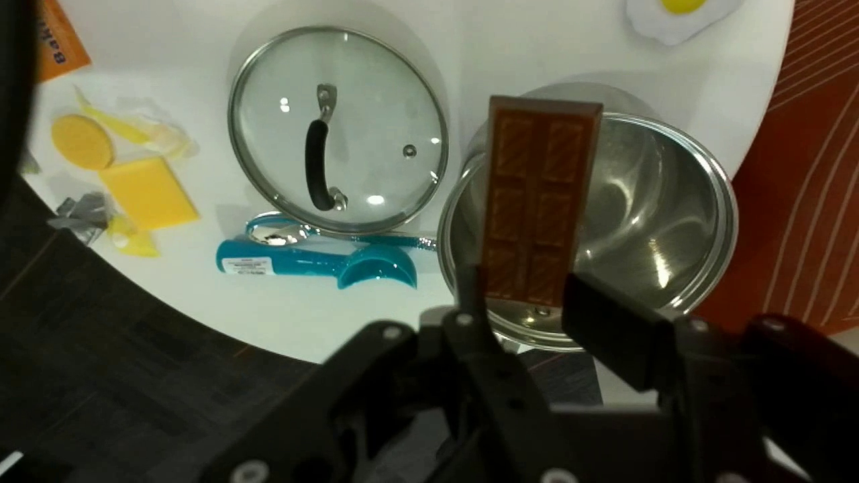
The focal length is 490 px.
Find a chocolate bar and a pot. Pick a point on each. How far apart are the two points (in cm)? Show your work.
Chocolate bar: pixel (537, 195), depth ≈ 16.2 cm
Pot: pixel (678, 181), depth ≈ 34.9 cm
Difference in the image plane ≈ 14.2 cm
Depth difference = 34.9 - 16.2 = 18.7 cm
Distance = √(difference in the image plane² + depth difference²) = √(14.2² + 18.7²) = 23.5 cm
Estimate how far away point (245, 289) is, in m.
0.487
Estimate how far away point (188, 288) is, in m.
0.494
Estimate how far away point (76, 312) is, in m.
1.600
